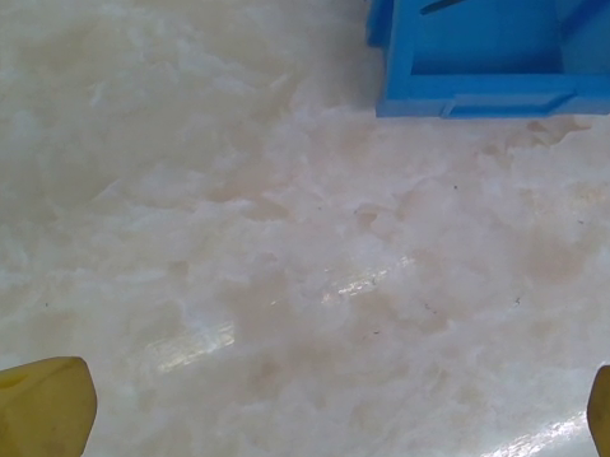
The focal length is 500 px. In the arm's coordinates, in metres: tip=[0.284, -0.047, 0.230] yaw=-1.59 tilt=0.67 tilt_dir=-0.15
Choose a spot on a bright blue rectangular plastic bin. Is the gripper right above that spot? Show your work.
Bright blue rectangular plastic bin: pixel (577, 45)
Where the gripper would land: (305, 335)
Error right in the image ≈ 0.181 m
Error up in the image ≈ 0.193 m
Image right, in the arm's axes = (cos(yaw), sin(yaw)) = (cos(-1.59), sin(-1.59)) = (-0.019, -1.000)
Image up, in the arm's axes = (-sin(yaw), cos(yaw)) = (1.000, -0.019)
Move = error right × image right + error up × image up = 0.181 × (-0.019, -1.000) + 0.193 × (1.000, -0.019) = (0.190, -0.185) m
Target = tip + move = (0.284, -0.047) + (0.190, -0.185) = (0.474, -0.232) m
Distance to move = √(0.190² + (-0.185)²) = 0.265 m
Lined up (within 0.02 m)? 0.265 ≥ 0.02, so no
